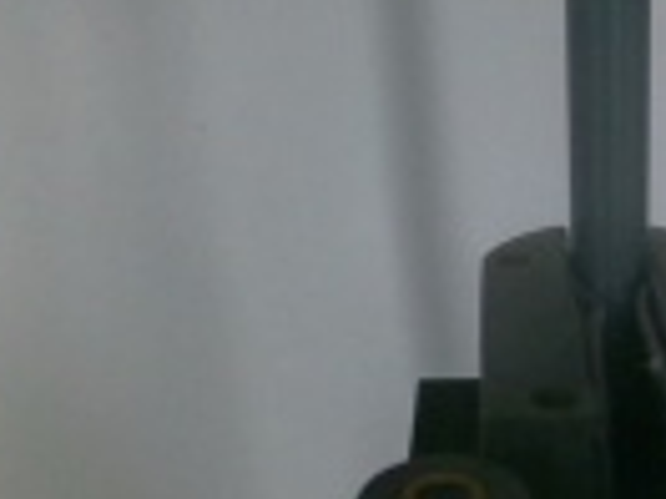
Prompt: How far does the camera sit from the spot at pixel (597,214)? Use a full sentence.
Response: From the viewpoint of this photo, the spot at pixel (597,214) is 3.5 in away.

Prompt: How far into the scene is the spot at pixel (194,330), counting from the camera? Use a full sentence.
Response: In this image, the depth of the spot at pixel (194,330) is roughly 6.7 in.

Prompt: How far does the camera sit from the spot at pixel (486,138)? Use a full sentence.
Response: From the lens, the spot at pixel (486,138) is about 6.9 in away.

Prompt: Say the depth of the spot at pixel (133,2). Use a full sentence.
Response: The spot at pixel (133,2) lies at roughly 7.7 in from the camera.

Prompt: Is the spot at pixel (153,456) less than 10 in away from where the picture was taken? Return a boolean.
Response: True

Prompt: From the camera, how far is the spot at pixel (133,254)? Use a full sentence.
Response: The spot at pixel (133,254) has a depth from the camera of 6.9 in.

Prompt: How far away does the spot at pixel (219,309) sit from the point where this was shot? Use a full sentence.
Response: From the lens, the spot at pixel (219,309) is about 6.7 in away.

